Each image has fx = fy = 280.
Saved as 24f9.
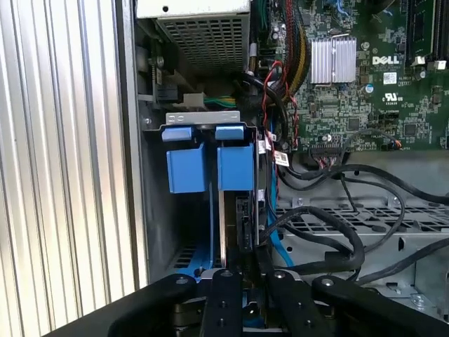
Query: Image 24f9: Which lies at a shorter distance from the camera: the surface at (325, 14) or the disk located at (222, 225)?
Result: the disk located at (222, 225)
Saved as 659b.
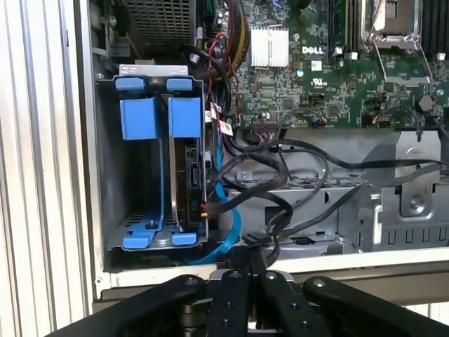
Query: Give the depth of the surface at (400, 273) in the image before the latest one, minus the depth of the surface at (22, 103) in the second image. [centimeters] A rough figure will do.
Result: -9 cm
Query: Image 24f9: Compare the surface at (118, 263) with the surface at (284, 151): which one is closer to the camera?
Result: the surface at (284, 151)
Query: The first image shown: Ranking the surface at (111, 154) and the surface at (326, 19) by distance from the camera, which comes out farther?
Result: the surface at (111, 154)
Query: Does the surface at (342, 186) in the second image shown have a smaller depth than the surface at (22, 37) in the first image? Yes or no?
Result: yes
